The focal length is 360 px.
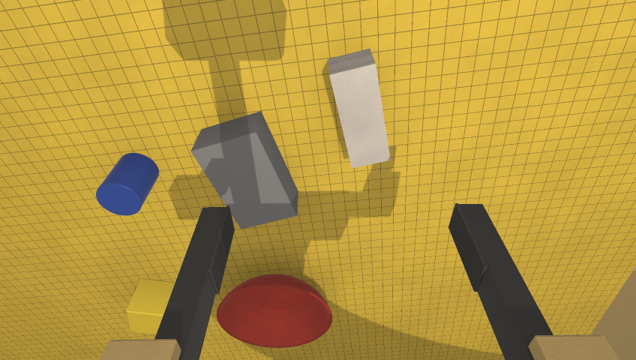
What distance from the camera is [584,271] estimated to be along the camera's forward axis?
1.284 feet

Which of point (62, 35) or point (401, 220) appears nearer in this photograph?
point (62, 35)

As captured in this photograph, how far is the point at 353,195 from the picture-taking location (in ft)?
1.05

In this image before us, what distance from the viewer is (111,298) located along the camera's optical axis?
414 mm

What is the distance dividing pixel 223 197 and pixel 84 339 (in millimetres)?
358

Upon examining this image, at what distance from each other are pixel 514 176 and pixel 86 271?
435mm

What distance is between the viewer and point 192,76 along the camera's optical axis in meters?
0.25

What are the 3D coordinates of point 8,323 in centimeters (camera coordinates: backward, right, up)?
(-44.5, -38.3, -17.8)

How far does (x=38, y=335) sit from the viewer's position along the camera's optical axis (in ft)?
1.52

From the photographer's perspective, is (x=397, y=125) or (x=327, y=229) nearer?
(x=397, y=125)

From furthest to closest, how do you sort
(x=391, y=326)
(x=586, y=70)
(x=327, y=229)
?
(x=391, y=326)
(x=327, y=229)
(x=586, y=70)

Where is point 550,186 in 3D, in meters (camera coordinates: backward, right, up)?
(-0.317, 0.206, -0.006)

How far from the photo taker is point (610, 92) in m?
0.26

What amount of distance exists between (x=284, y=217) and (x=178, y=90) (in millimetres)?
125

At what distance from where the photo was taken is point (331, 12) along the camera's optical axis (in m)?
0.23

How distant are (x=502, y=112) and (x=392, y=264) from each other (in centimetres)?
18.8

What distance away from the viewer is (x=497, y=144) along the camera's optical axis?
289 millimetres

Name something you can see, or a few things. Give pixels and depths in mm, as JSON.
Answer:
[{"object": "bowl", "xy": [274, 312], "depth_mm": 425}, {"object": "block", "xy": [360, 107], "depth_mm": 237}, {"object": "cylinder", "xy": [127, 184], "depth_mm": 263}]
